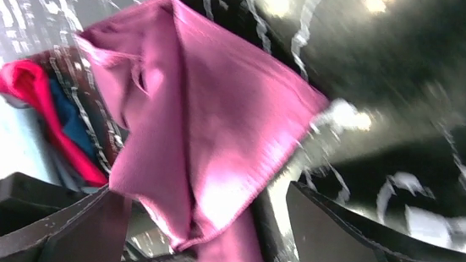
**Question:** The red cloth at pixel (x=23, y=79): left or right of the hand?
A: left
B: right
**Answer:** A

**Question:** How far forward of the tool tip is the red cloth at pixel (x=23, y=79), along the tool axis?
A: 0.183 meters
B: 0.120 meters
C: 0.079 meters
**Answer:** A

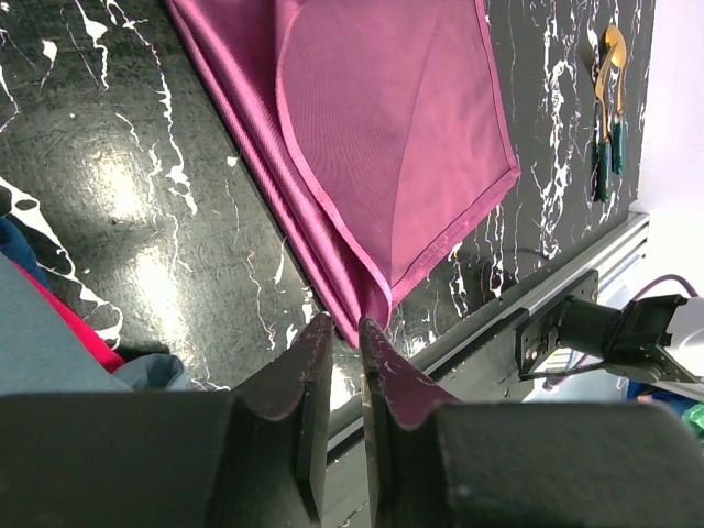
**Question:** The blue cloth at pixel (x=15, y=248): left or right of the hand?
A: right
B: left
**Answer:** B

**Question:** How far forward of the tool tip is the blue cloth at pixel (x=15, y=248), along the tool axis?
A: 0.070 meters
B: 0.034 meters
**Answer:** B

